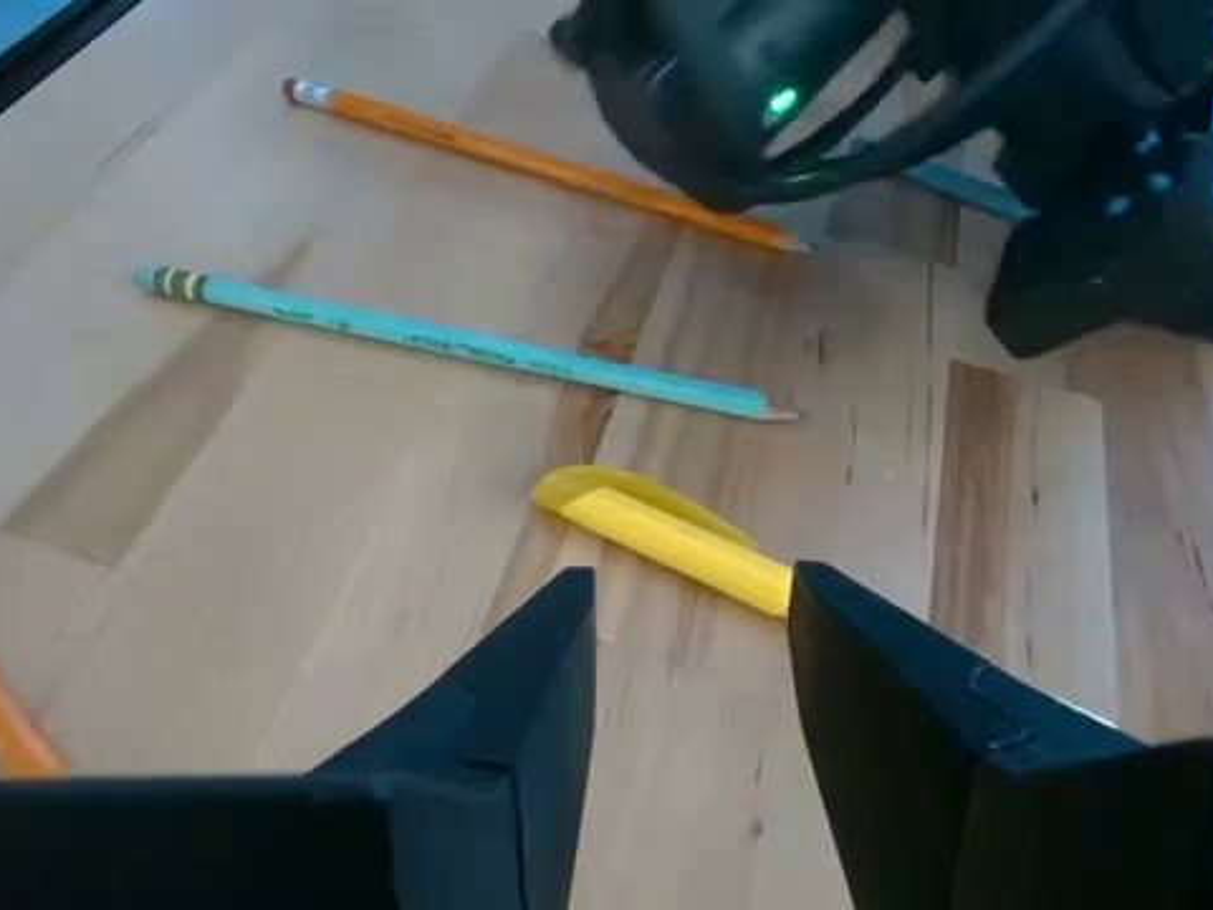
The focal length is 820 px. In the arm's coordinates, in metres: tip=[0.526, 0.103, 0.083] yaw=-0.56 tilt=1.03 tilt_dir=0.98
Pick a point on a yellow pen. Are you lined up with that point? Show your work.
Yellow pen: pixel (658, 537)
Spot straight below the gripper: (640, 770)
Offset right in the picture ≈ 0.003 m
Offset up in the picture ≈ 0.049 m
Picture right, in the arm's axes = (cos(yaw), sin(yaw)) = (cos(-0.56), sin(-0.56)) = (0.847, -0.531)
Picture up, in the arm's axes = (-sin(yaw), cos(yaw)) = (0.531, 0.847)
Move = offset right · picture right + offset up · picture up = 0.003 · (0.847, -0.531) + 0.049 · (0.531, 0.847) = (0.029, 0.040) m
Goal = tip + move = (0.526, 0.103) + (0.029, 0.040) = (0.555, 0.143) m
Distance to move = √(0.029² + 0.040²) = 0.049 m
Lined up (within 0.02 m)? 0.049 ≥ 0.02, so no
